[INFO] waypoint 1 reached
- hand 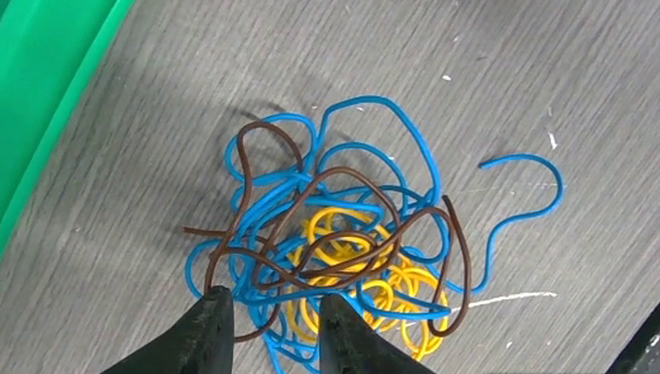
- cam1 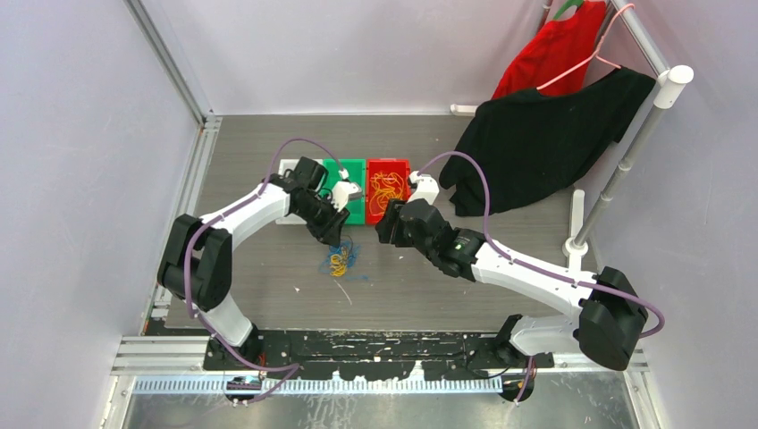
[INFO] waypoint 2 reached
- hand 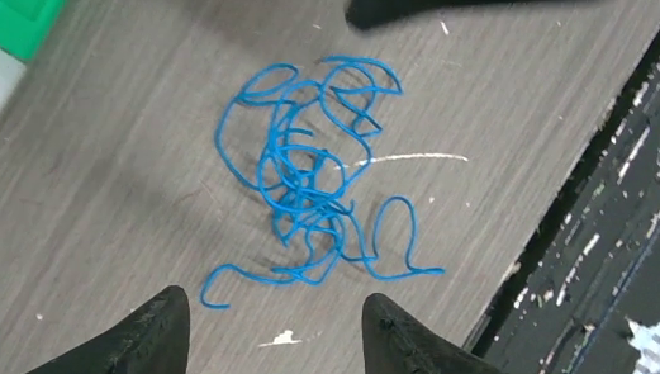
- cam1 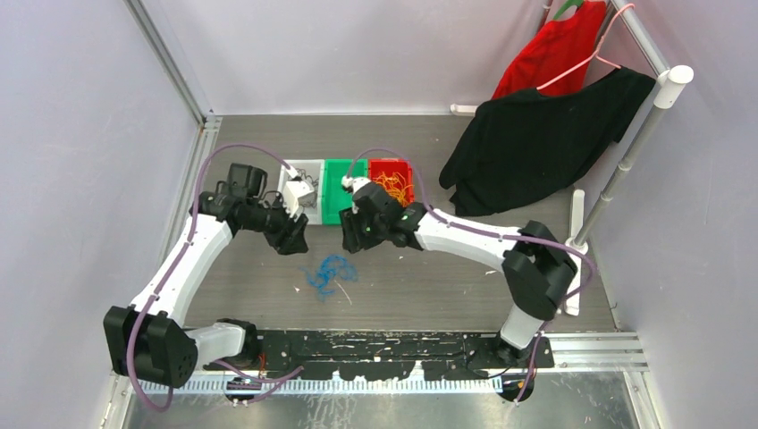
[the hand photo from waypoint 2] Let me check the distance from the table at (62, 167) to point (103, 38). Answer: ~65 millimeters
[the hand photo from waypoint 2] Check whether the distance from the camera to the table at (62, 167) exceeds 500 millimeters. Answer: nope
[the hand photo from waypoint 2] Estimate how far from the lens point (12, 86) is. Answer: ~223 millimeters
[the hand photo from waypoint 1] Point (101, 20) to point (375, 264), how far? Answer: ~111 millimeters
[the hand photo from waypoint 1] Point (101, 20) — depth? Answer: ~129 millimeters
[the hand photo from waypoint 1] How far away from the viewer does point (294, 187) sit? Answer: ~187 millimeters
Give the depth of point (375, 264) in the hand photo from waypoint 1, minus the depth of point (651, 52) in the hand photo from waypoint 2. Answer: -168 millimeters
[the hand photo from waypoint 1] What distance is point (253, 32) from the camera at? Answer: ~176 millimeters
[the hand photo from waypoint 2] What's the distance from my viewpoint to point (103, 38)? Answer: ~261 millimeters
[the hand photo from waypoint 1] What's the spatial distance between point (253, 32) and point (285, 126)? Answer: ~32 millimeters
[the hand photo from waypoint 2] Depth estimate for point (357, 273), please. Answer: ~307 millimeters
